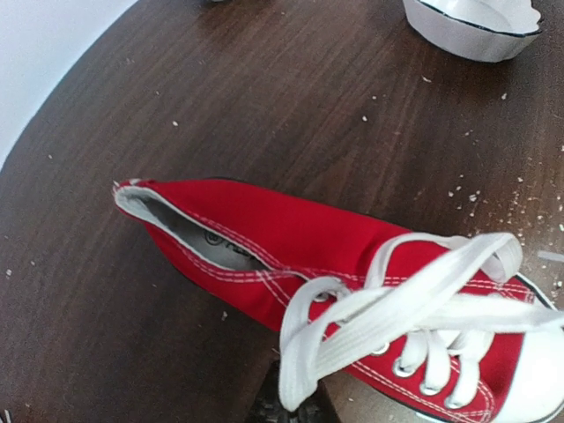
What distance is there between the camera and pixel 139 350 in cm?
17.2

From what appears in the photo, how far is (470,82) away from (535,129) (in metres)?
0.065

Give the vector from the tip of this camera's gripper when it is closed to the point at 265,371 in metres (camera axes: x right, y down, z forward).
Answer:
(-0.015, 0.034, 0.062)

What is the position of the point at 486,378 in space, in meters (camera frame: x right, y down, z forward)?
(0.085, 0.068, 0.096)

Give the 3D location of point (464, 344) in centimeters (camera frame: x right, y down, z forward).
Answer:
(7.2, 5.1, 10.0)

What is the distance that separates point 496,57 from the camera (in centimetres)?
18.0

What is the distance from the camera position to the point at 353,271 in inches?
5.06

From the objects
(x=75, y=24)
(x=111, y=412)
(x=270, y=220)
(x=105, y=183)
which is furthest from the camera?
(x=75, y=24)

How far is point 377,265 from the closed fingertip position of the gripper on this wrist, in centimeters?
5.7

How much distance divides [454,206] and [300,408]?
0.498ft

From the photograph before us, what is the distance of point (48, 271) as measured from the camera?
0.208 meters

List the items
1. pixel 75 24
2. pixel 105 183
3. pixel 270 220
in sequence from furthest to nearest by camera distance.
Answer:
pixel 75 24 > pixel 105 183 > pixel 270 220

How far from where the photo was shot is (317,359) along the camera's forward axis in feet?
0.229

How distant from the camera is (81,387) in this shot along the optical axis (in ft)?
0.554

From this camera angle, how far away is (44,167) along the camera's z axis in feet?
0.835

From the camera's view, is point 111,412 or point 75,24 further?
point 75,24

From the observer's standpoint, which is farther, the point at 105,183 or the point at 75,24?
the point at 75,24

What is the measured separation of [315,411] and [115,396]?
0.183m

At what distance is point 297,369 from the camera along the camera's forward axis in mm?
66

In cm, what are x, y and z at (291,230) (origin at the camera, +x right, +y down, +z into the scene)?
(0.1, 0.5, 13.7)

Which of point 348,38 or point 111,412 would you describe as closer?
point 111,412

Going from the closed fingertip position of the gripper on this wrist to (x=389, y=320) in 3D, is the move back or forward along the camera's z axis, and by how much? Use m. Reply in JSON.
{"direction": "back", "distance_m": 0.021}

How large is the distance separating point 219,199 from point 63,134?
0.275 metres

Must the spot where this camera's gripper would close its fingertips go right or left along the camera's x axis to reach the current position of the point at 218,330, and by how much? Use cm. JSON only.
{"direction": "left", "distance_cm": 4.4}

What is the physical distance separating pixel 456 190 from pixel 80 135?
0.349m

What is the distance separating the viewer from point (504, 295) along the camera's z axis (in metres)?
0.111

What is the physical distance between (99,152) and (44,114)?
0.189 metres
